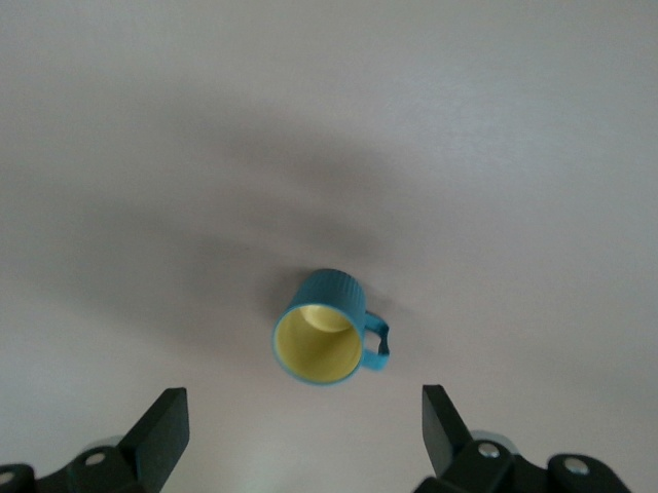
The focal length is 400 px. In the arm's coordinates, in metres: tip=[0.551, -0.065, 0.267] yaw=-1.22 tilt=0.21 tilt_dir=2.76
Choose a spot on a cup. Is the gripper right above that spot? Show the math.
Cup: pixel (321, 340)
Spot straight below the gripper: (354, 238)
Offset right in the picture ≈ -0.033 m
Offset up in the picture ≈ -0.107 m
Picture right, in the arm's axes = (cos(yaw), sin(yaw)) = (cos(-1.22), sin(-1.22)) = (0.344, -0.939)
Picture up, in the arm's axes = (-sin(yaw), cos(yaw)) = (0.939, 0.344)
Move = offset right · picture right + offset up · picture up = -0.033 · (0.344, -0.939) + (-0.107) · (0.939, 0.344) = (-0.112, -0.006) m
New position = tip + move = (0.551, -0.065) + (-0.112, -0.006) = (0.439, -0.071) m
Distance to move = √((-0.112)² + (-0.006)²) = 0.112 m
Lined up (within 0.02 m)? 0.112 ≥ 0.02, so no
